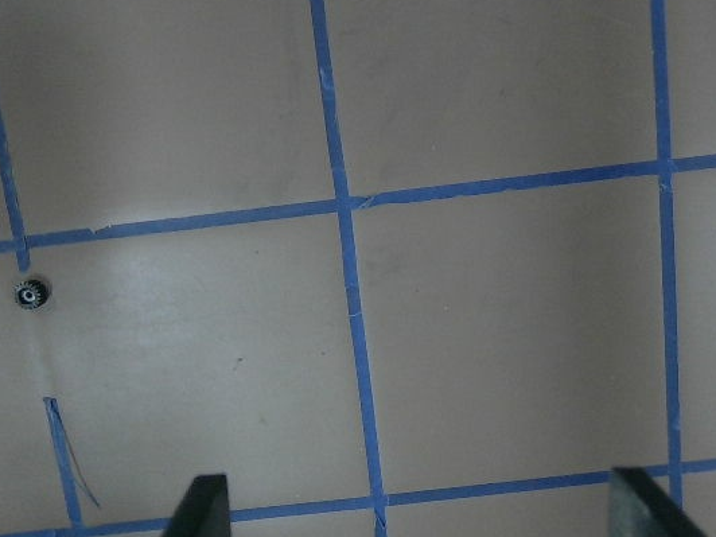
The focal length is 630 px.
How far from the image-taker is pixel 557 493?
0.501 metres

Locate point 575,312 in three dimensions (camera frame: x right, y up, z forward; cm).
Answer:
(16.5, -3.4, 47.4)

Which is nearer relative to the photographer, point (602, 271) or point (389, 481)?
point (602, 271)

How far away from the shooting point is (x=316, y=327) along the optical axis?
0.481 m

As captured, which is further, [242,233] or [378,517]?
[378,517]

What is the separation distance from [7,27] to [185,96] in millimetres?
134

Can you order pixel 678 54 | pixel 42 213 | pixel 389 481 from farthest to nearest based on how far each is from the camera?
pixel 389 481
pixel 42 213
pixel 678 54

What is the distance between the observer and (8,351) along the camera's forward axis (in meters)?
0.489

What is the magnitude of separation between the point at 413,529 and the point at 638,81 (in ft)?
1.262

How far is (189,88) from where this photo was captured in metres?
0.450

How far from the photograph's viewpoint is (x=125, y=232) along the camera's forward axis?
470mm

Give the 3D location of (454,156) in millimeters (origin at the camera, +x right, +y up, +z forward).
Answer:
(70, 82, 455)

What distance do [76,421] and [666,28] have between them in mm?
531

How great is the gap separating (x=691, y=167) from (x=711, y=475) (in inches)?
9.70

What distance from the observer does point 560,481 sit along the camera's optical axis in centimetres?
50.0

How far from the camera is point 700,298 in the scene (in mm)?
470

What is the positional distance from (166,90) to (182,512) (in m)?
0.383

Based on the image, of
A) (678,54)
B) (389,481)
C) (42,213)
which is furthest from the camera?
(389,481)

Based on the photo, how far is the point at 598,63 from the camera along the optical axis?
1.445ft

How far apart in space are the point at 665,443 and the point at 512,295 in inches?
6.84

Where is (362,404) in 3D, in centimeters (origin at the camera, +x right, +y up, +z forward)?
(0.4, -10.6, 49.1)

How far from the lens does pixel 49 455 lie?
504mm

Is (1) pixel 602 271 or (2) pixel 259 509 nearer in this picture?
(1) pixel 602 271
